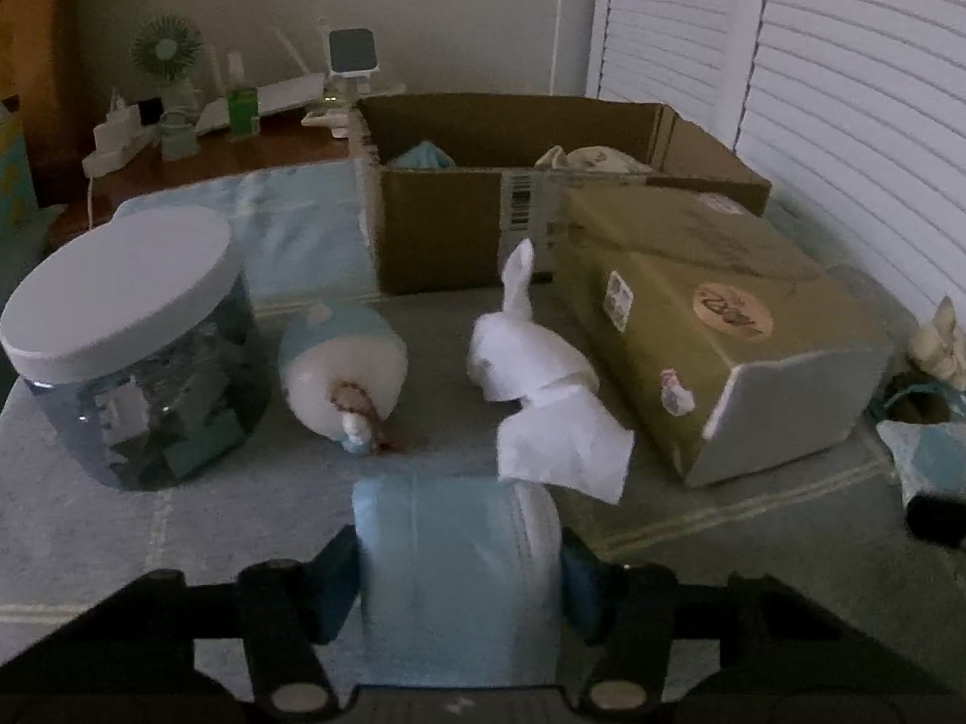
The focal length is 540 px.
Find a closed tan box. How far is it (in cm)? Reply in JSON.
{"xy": [719, 316], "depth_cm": 15.5}
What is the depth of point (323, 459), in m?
0.190
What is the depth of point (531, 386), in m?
0.181
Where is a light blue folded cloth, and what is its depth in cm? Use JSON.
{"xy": [451, 562], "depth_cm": 11.6}
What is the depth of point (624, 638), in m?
0.074
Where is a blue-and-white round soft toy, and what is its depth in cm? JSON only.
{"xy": [346, 370], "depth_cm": 16.9}
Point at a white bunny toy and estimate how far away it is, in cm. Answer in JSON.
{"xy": [538, 381], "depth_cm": 17.9}
